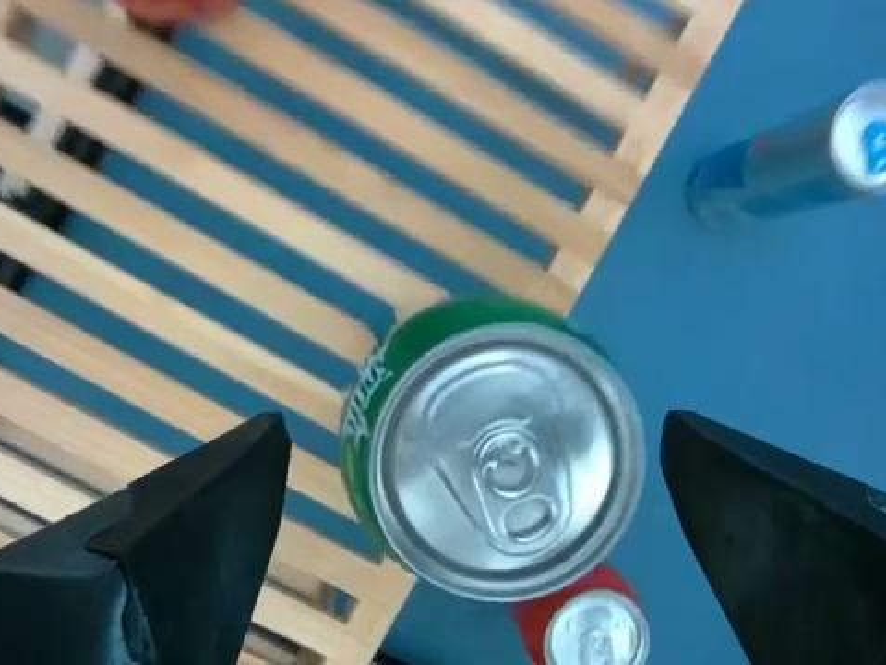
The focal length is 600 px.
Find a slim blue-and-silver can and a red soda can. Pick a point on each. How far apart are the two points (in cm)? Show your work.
Slim blue-and-silver can: pixel (848, 150), depth ≈ 28.6 cm
Red soda can: pixel (582, 625), depth ≈ 29.2 cm
Offset in the image plane ≈ 26.5 cm
Depth offset = 29.2 - 28.6 = 0.6 cm
Total distance = √(offset in the image plane² + depth offset²) = √(26.5² + 0.6²) = 26.5 cm
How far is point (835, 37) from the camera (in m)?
0.424
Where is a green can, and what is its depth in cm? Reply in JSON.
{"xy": [495, 446], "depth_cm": 13.3}
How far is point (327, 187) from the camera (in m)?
0.231
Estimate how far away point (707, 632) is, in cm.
41.7
